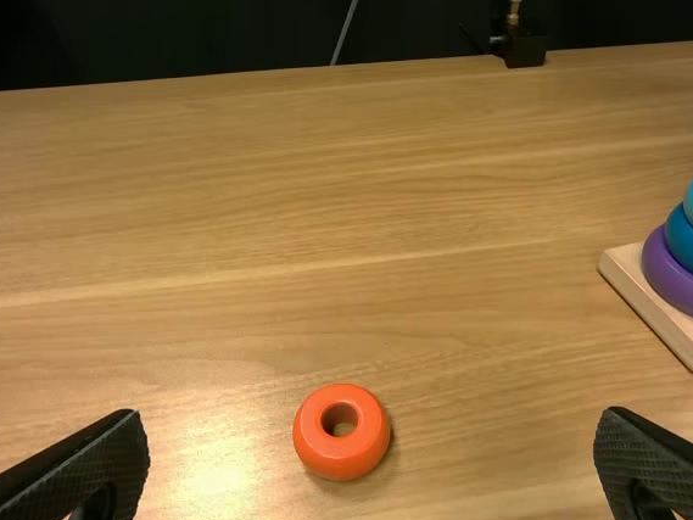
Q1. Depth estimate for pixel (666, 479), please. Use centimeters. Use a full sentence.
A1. Pixel (666, 479) lies at roughly 6.2 cm from the camera.

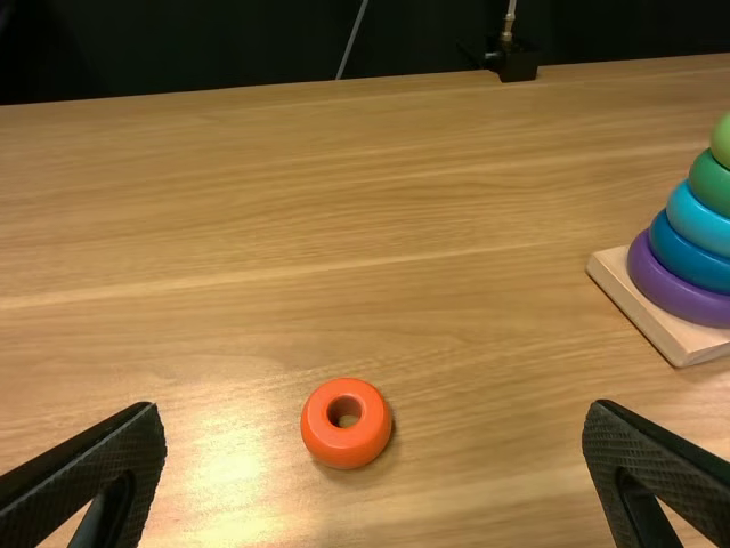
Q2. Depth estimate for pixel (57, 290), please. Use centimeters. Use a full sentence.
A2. Pixel (57, 290) lies at roughly 30.2 cm from the camera.

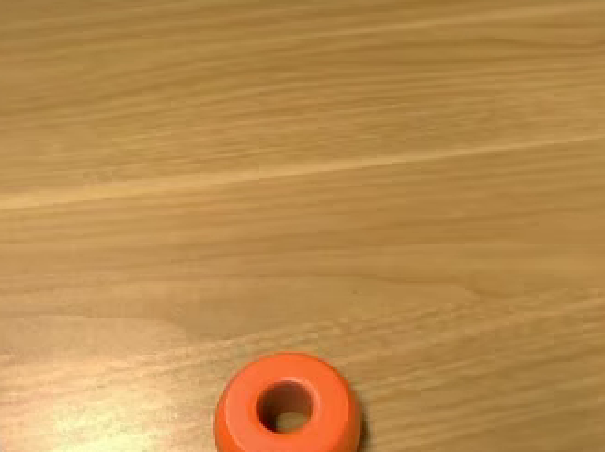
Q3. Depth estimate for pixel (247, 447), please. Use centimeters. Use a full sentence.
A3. Pixel (247, 447) lies at roughly 20.6 cm from the camera.

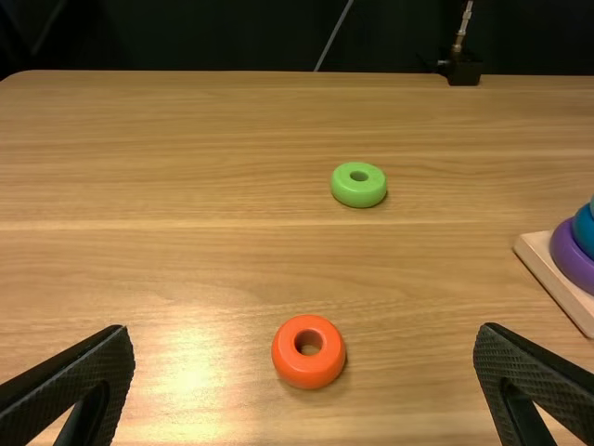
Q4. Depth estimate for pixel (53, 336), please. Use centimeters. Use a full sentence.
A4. Pixel (53, 336) lies at roughly 23.0 cm from the camera.

